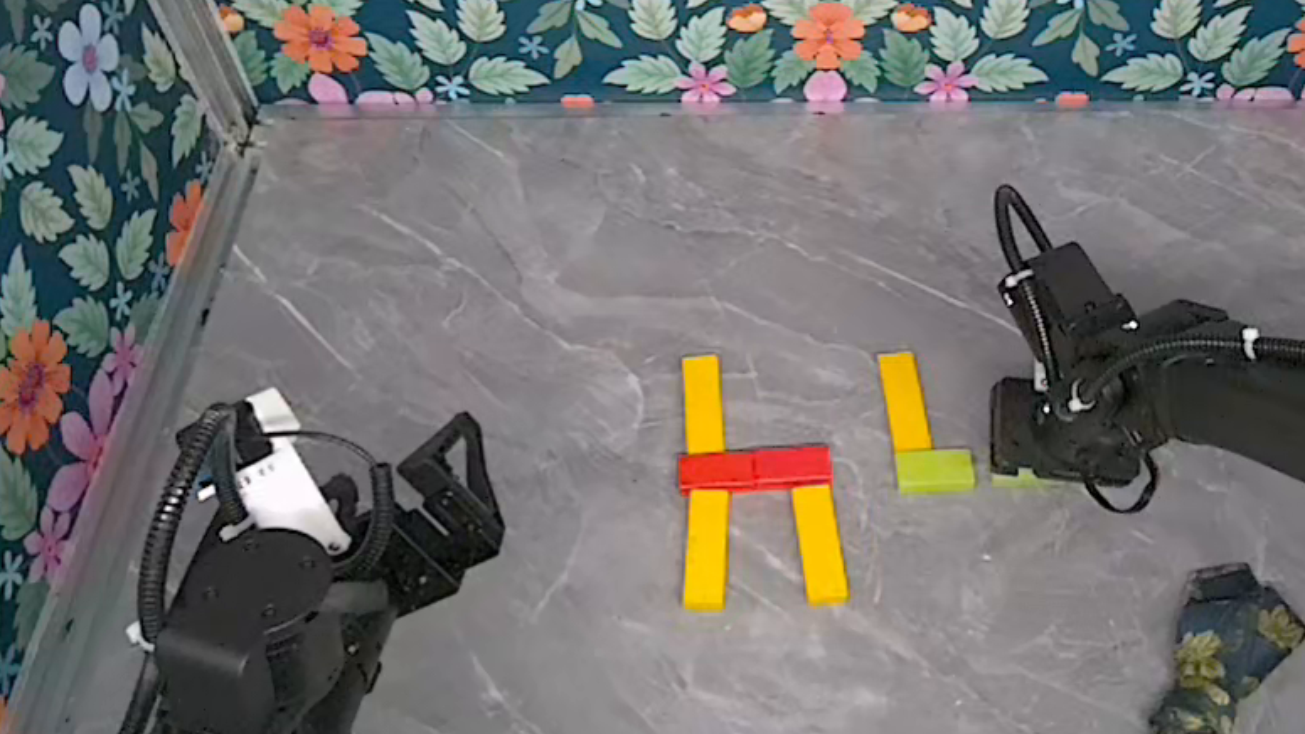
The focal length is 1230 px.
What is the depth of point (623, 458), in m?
0.99
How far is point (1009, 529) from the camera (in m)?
0.95
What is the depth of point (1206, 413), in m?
0.66
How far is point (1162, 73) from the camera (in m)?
1.24
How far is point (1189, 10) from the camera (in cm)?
118.0
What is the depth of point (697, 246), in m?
1.12
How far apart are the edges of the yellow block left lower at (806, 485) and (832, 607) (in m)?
0.09
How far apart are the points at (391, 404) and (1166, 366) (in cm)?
63.5
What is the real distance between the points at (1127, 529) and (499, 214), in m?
0.62
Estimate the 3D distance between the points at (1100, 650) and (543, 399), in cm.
47.5
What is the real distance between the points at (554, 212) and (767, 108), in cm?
24.8
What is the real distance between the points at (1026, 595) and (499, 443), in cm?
42.9
